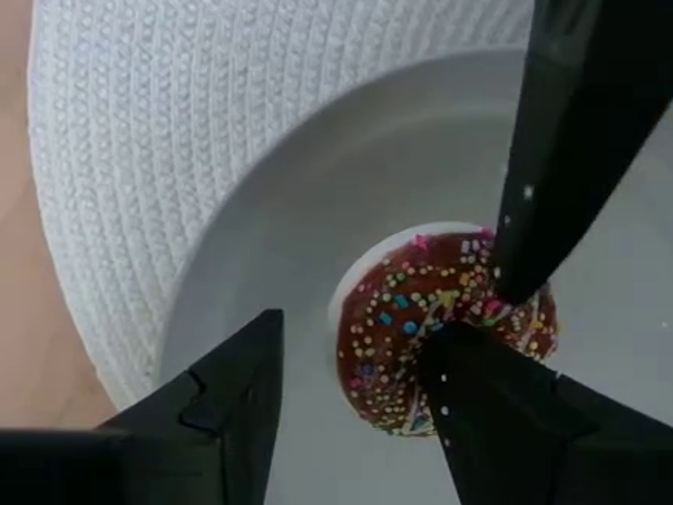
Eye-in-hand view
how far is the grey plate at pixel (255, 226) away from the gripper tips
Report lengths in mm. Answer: roughly 46 mm
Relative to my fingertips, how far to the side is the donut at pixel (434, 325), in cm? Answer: For the donut at pixel (434, 325): 1.7 cm right.
